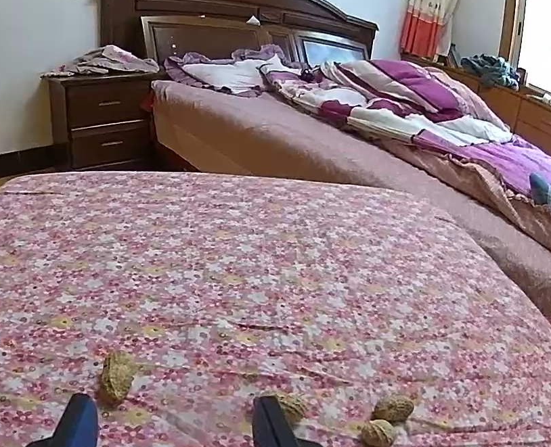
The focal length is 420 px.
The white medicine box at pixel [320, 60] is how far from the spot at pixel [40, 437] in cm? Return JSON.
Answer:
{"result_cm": null}
